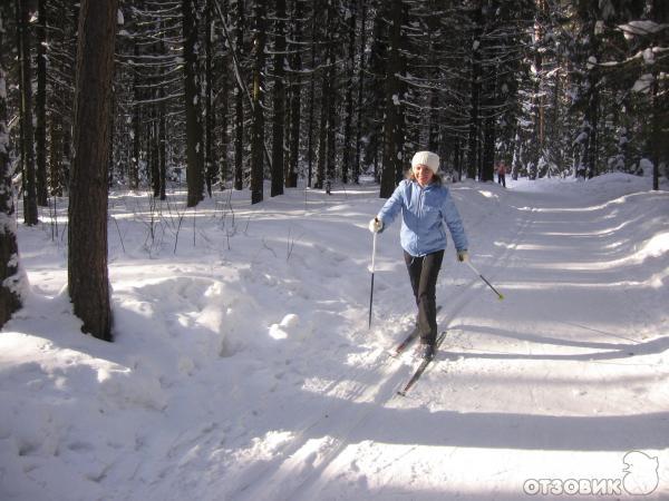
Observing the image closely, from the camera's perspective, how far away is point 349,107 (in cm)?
2456

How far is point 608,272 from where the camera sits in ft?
28.7

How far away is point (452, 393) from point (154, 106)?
2460cm

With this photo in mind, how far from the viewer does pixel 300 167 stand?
40.3 m

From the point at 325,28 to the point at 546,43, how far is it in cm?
1378

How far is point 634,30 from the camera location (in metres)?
9.15

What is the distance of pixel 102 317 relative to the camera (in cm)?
432

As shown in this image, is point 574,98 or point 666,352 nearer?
point 666,352

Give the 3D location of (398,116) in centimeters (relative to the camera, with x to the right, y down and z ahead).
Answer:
(203, -426, 1498)

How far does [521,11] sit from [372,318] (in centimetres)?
2568

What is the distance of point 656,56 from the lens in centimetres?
959

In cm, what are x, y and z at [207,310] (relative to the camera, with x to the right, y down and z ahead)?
(-139, 66, 519)

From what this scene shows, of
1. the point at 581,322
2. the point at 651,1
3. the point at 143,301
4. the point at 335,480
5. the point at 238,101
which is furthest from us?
the point at 238,101

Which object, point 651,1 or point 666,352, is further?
point 651,1

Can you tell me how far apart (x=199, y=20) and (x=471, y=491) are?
20.1 metres

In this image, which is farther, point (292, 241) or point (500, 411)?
point (292, 241)

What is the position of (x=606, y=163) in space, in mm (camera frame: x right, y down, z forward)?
(26028, -8391, 45281)

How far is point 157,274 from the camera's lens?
5.76m

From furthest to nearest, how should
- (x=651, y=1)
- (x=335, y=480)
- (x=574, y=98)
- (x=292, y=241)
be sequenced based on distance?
(x=574, y=98) → (x=651, y=1) → (x=292, y=241) → (x=335, y=480)

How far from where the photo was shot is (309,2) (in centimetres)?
2078

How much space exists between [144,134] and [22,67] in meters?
22.5

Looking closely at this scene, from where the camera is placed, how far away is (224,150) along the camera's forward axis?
29.6 m

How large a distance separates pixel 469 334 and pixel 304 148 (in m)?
35.2
